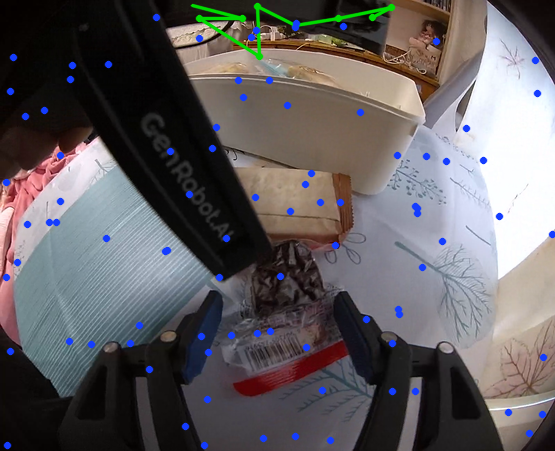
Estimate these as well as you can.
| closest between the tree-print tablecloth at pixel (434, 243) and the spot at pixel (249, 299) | spot at pixel (249, 299) |
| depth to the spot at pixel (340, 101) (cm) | 11.7 |
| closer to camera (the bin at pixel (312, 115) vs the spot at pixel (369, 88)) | bin at pixel (312, 115) |
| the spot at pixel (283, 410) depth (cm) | 9.1 |
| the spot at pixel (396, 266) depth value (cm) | 14.1 |
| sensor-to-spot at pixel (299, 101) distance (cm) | 13.2 |
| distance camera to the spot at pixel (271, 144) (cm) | 18.2 |
